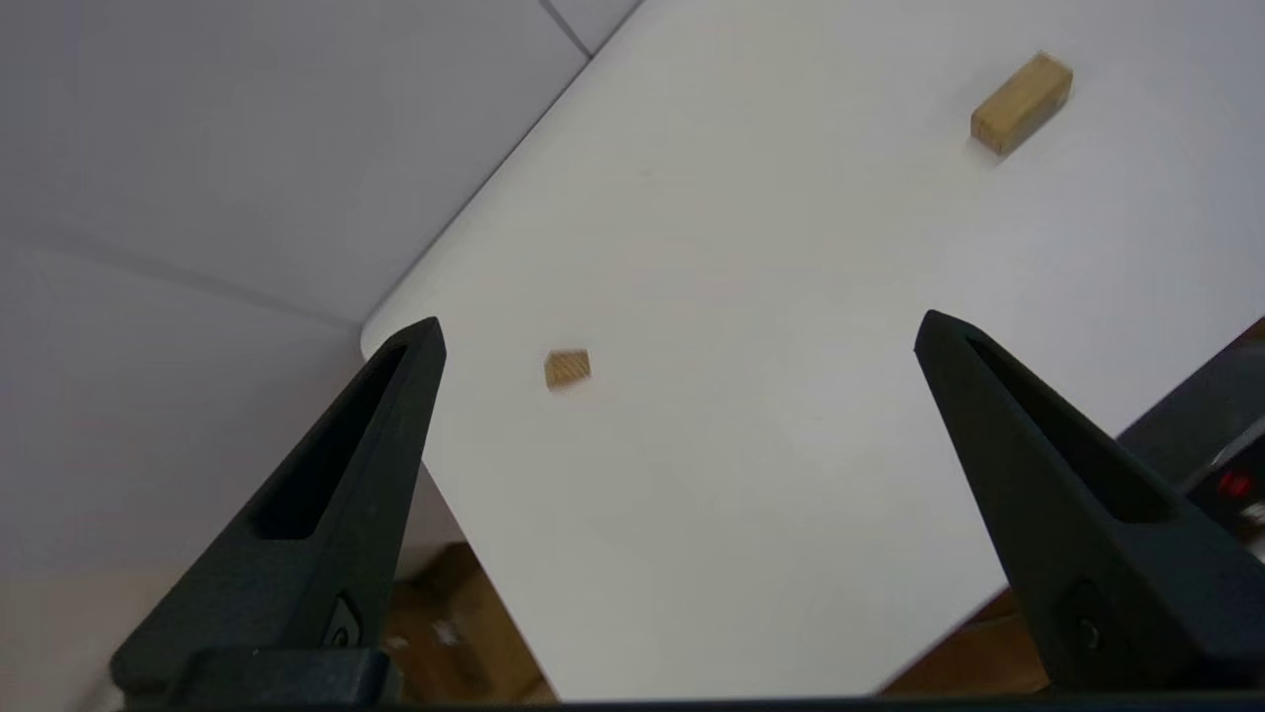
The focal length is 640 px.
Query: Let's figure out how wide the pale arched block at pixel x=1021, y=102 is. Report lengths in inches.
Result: 1.6 inches
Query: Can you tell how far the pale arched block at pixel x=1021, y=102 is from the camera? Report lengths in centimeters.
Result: 44.4 centimeters
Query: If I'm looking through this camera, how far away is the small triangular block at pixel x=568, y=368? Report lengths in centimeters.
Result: 59.9 centimeters
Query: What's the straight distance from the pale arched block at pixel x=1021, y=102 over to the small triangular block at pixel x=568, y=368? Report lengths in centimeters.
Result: 41.4 centimeters
